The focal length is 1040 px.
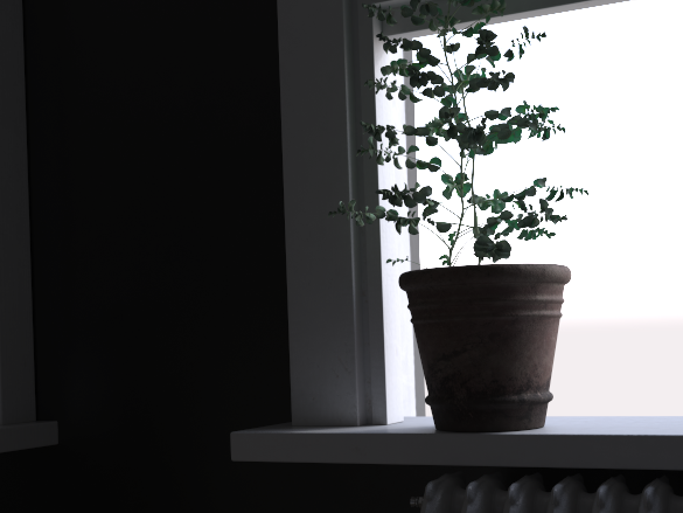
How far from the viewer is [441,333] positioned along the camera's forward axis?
2134 mm

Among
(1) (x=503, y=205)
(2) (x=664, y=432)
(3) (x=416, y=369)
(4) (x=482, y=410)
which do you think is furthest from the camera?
(3) (x=416, y=369)

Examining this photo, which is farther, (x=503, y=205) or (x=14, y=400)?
(x=14, y=400)

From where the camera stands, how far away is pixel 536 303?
2.11 m

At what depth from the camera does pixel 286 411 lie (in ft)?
8.68

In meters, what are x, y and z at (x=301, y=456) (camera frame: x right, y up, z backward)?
(-0.09, -0.44, -2.28)

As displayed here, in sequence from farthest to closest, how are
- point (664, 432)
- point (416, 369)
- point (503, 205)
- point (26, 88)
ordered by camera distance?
point (26, 88) → point (416, 369) → point (503, 205) → point (664, 432)

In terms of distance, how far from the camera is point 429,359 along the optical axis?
218 cm

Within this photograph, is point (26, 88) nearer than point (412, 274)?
No

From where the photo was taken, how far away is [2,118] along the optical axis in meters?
3.01

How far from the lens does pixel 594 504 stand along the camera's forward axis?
193cm

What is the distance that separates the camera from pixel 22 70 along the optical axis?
3094mm

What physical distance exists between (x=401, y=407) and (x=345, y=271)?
0.36m

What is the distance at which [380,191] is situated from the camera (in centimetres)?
208

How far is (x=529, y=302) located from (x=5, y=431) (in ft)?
5.00

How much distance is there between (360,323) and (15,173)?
121 cm

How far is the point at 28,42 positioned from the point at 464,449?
6.05 feet

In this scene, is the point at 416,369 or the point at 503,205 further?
the point at 416,369

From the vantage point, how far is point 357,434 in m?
2.22

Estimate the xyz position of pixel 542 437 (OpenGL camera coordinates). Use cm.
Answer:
(40, -36, -204)

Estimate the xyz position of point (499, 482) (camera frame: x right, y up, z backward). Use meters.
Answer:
(0.33, -0.47, -2.13)

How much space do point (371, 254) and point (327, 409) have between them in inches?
15.0

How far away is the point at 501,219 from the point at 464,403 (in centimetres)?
39
